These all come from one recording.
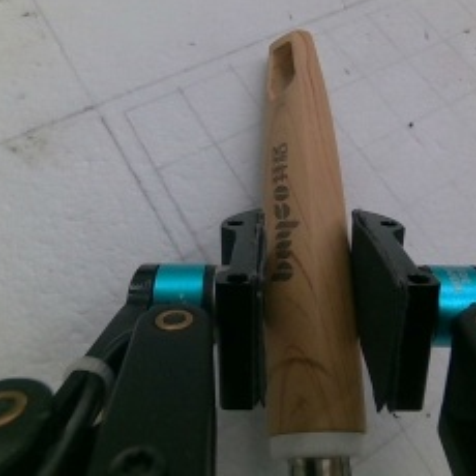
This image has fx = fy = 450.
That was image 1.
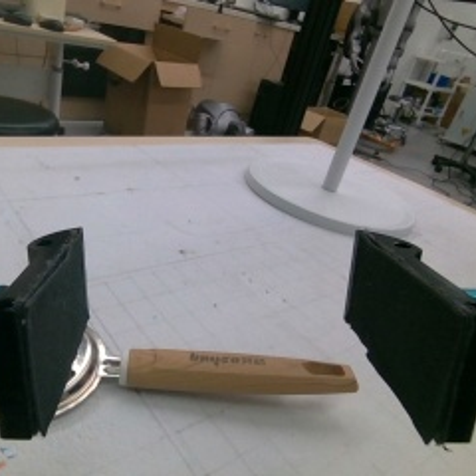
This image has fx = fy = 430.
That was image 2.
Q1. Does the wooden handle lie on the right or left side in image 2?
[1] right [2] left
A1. 2

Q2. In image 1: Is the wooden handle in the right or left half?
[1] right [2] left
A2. 1

